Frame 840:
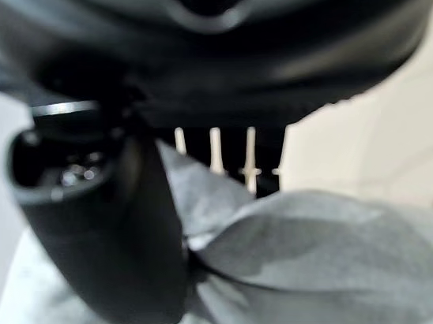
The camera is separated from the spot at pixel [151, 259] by 8 centimetres.
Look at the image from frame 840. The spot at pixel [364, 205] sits 13 centimetres from the camera.
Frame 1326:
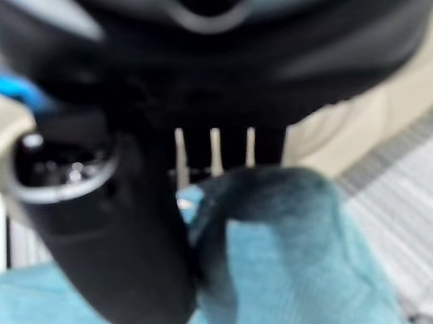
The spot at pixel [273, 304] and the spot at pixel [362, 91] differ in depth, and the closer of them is the spot at pixel [362, 91].
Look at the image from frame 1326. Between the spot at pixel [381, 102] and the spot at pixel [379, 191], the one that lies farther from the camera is the spot at pixel [379, 191].
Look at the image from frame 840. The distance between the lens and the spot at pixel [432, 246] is 12 centimetres.
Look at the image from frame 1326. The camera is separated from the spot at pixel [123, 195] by 7 centimetres.
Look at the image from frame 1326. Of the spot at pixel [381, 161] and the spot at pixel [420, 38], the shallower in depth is the spot at pixel [420, 38].
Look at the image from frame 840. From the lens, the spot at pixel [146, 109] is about 6 centimetres away.
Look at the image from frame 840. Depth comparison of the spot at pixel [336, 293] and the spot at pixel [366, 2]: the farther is the spot at pixel [336, 293].
